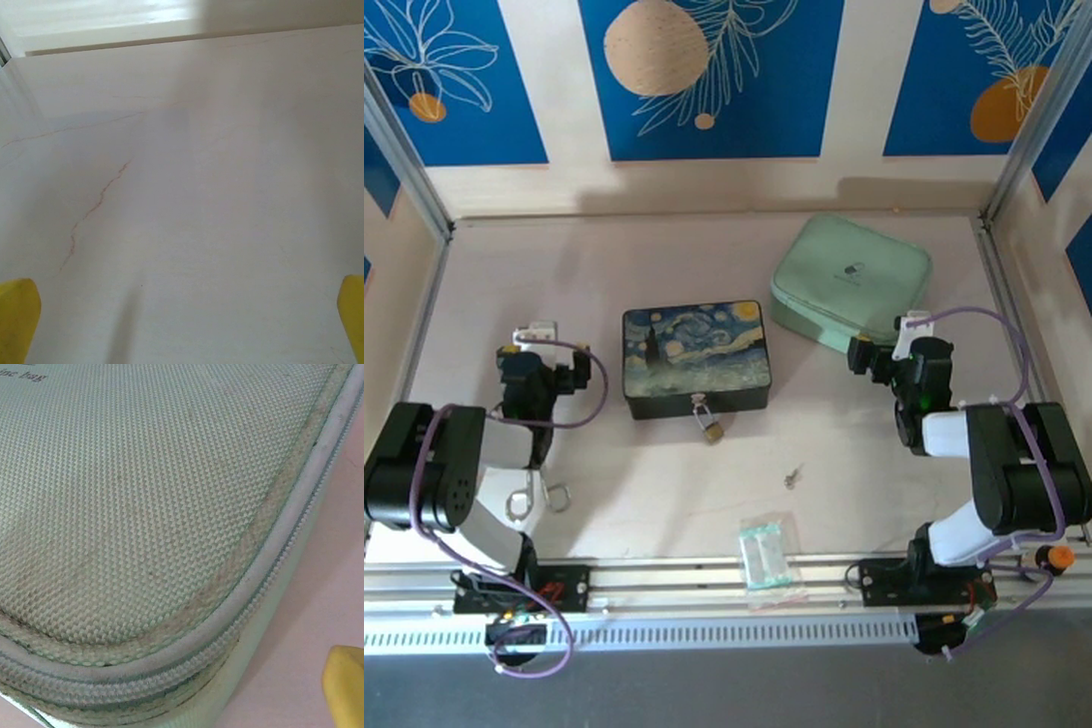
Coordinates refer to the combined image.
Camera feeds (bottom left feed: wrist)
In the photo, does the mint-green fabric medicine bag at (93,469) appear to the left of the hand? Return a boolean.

true

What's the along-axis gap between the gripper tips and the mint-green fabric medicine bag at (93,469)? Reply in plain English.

Along where the gripper points, the separation between its tips and the mint-green fabric medicine bag at (93,469) is 3.3 cm.

